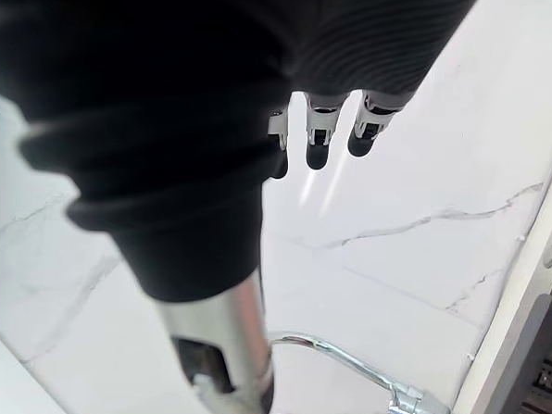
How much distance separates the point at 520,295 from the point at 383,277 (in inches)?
7.44

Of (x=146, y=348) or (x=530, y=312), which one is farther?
(x=146, y=348)

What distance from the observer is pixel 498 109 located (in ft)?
1.53

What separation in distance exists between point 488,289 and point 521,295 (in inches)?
2.05

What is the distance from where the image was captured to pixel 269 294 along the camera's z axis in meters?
0.60

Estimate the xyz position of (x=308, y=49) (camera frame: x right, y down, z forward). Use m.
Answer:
(0.009, -0.041, 0.075)

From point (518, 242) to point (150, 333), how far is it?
75.9cm

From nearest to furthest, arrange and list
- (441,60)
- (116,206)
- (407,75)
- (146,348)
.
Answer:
(116,206)
(407,75)
(441,60)
(146,348)

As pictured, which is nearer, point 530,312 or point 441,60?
point 530,312

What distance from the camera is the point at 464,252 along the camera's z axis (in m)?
0.46

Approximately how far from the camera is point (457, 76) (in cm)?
49.8

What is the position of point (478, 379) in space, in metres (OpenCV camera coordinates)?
(0.301, 0.257, 0.408)

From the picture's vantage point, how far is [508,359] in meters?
0.34

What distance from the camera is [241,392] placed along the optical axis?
74 mm

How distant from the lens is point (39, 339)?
2.715ft

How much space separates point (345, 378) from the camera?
1.715ft

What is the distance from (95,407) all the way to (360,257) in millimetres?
781

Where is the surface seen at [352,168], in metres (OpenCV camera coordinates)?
(0.150, -0.076, 0.552)

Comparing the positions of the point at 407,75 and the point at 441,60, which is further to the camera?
the point at 441,60

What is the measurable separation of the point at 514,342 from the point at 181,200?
46.7cm

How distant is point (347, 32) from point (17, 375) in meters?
1.16

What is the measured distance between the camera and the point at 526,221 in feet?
1.42

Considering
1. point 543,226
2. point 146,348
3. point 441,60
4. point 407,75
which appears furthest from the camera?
point 146,348
